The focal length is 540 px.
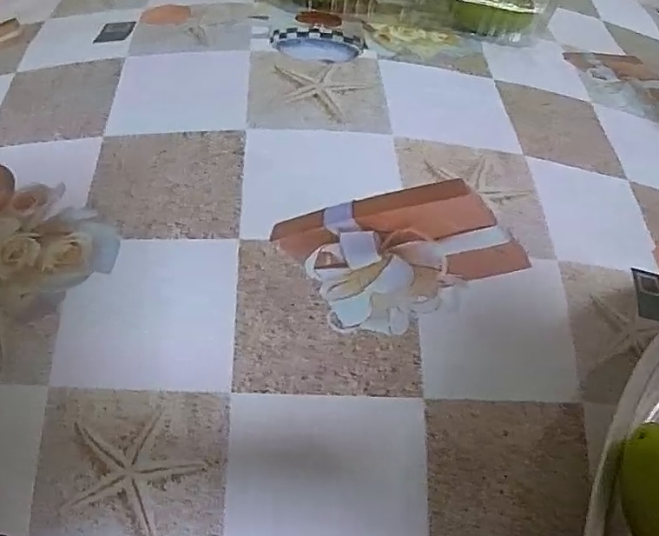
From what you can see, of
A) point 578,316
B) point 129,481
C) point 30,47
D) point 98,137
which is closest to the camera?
point 129,481

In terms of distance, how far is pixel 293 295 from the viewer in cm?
19.5

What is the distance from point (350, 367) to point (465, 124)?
14.4cm

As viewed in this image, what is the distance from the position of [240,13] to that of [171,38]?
4.6cm

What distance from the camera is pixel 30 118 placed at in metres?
0.236

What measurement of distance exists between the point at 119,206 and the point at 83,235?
20mm

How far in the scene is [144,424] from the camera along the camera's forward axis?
0.538 feet

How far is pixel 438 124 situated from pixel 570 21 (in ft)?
0.664

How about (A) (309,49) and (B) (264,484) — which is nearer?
(B) (264,484)

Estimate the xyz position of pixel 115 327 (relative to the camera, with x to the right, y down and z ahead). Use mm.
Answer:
(-77, 20, 181)

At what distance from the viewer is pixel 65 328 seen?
0.587 feet

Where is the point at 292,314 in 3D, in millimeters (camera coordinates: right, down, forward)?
(-13, 17, 191)

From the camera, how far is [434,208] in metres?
0.224

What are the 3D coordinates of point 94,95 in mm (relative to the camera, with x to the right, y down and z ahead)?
(-115, -94, 246)

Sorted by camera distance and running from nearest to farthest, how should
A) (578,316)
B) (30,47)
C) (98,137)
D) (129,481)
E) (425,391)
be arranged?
(129,481), (425,391), (578,316), (98,137), (30,47)

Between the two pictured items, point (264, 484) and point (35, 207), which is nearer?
point (264, 484)

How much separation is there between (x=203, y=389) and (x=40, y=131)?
0.160 meters

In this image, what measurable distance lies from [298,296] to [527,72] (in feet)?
0.690

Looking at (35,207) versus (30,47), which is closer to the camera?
(35,207)

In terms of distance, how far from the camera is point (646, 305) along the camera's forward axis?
21.3cm

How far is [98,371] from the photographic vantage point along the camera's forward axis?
172 mm

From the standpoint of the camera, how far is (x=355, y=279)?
20.1cm

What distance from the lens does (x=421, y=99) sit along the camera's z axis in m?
0.262
